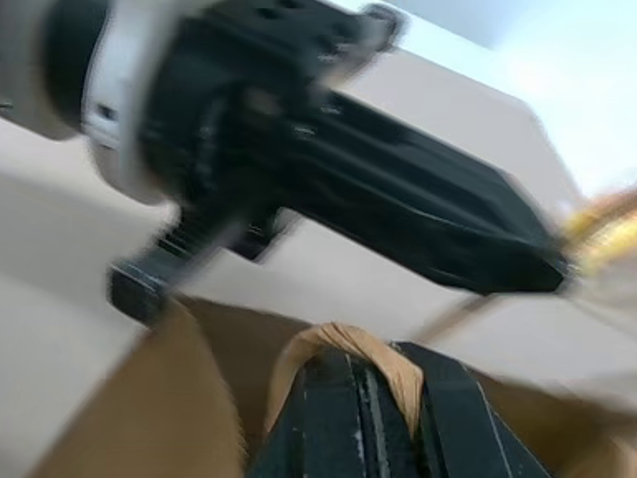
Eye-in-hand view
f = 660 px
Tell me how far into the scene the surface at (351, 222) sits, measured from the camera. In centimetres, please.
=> 15.8 cm.
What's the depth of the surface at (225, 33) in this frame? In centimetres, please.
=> 15.5 cm.
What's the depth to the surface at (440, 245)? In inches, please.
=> 5.9 in.
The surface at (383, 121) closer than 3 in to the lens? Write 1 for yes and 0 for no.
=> 0
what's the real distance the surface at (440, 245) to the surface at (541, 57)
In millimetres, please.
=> 752 mm.
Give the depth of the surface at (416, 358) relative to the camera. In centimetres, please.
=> 8.3 cm.
